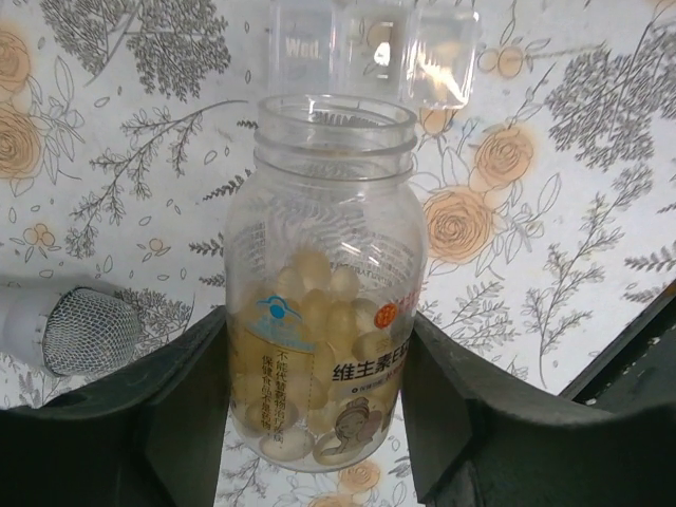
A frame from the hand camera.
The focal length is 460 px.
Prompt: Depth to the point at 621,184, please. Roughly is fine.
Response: Around 23cm.

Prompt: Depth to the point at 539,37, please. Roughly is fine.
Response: Around 21cm.

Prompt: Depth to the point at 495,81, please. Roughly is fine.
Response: Around 21cm.

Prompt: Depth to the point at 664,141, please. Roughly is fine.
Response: Around 22cm.

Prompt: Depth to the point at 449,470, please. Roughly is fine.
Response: Around 9cm.

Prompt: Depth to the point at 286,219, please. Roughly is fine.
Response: Around 9cm.

